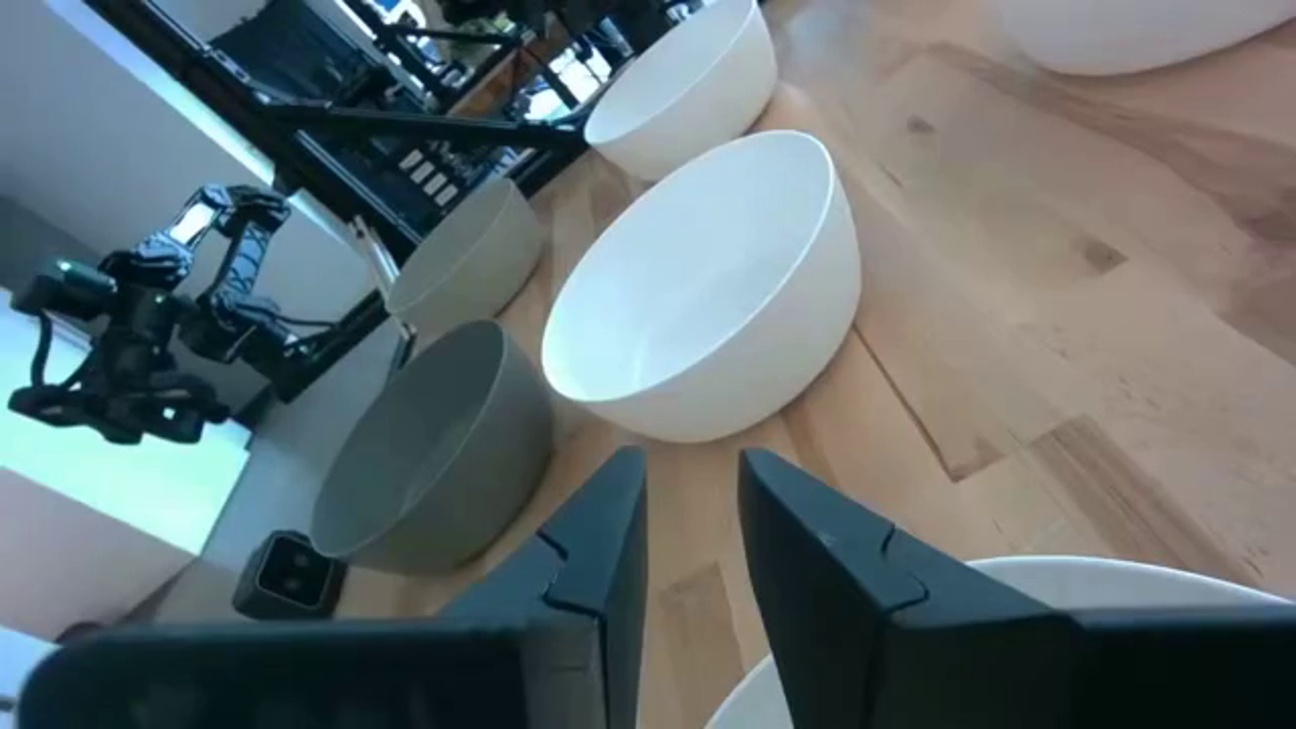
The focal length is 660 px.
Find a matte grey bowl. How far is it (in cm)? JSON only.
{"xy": [442, 428], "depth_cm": 45.0}
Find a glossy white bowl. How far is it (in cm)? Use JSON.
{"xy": [1082, 37], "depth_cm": 25.8}
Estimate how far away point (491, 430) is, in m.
0.33
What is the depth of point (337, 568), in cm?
43.9
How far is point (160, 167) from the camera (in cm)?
318.3
